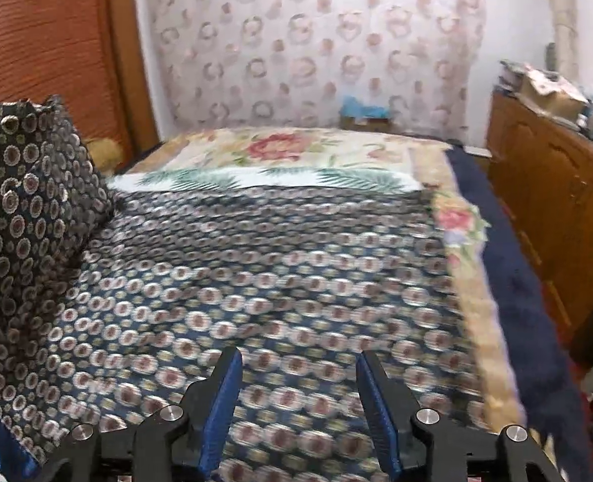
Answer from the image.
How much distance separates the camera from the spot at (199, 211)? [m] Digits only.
0.331
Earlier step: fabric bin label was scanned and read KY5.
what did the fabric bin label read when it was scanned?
The fabric bin label read KY5.
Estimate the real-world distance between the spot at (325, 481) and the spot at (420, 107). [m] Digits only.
2.126
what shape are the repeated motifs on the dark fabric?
Round, like small medallions
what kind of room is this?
It looks like a bedroom, with a bed in the middle and wooden cabinets on the right.
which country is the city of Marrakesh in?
Morocco
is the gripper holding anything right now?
No, the jaws are open with nothing between them.
